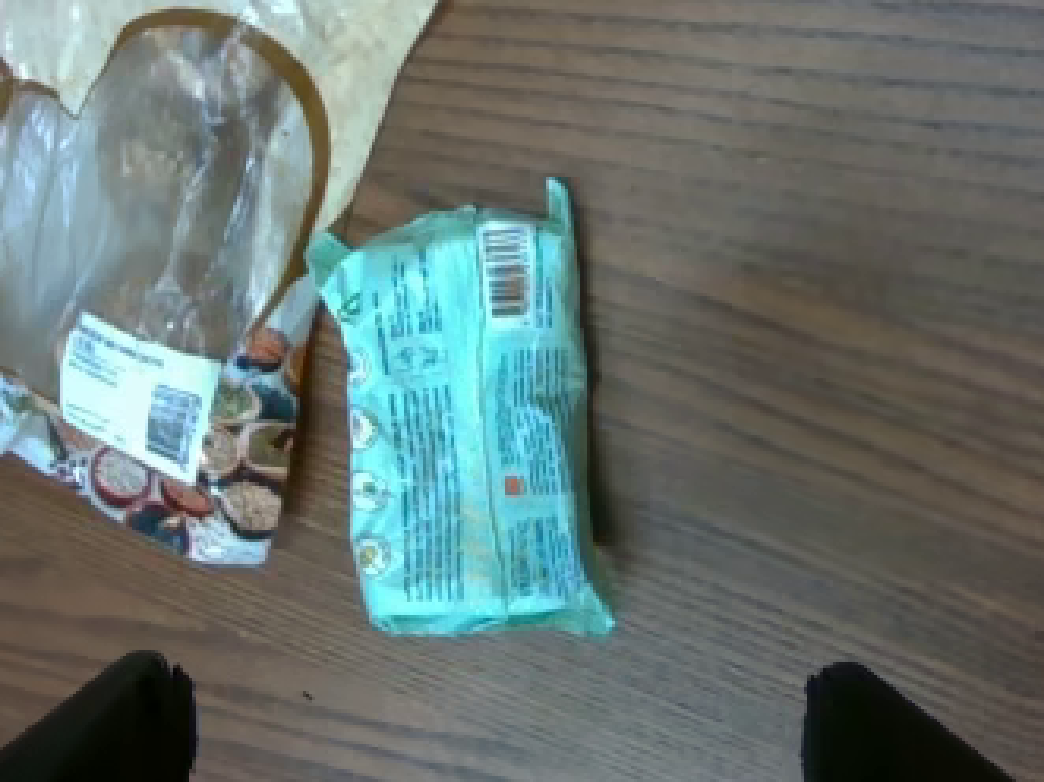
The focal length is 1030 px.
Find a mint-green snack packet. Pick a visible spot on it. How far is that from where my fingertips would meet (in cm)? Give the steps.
Where the fingertips would meet: pixel (519, 711), depth ≈ 9.5 cm
Mint-green snack packet: pixel (449, 297), depth ≈ 28.2 cm
Ahead = object depth − fingertip depth = 28.2 − 9.5 = 18.7 cm
Right of the fingertips ≈ -2.0 cm
Down from the fingertips ≈ -4.5 cm
Distance = √(ahead² + right² + down²) = √(18.7² + (-2.0)² + (-4.5)²) = 19.3 cm
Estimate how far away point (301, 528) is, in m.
0.333
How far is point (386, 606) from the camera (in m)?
0.291
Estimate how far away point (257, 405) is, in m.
0.303
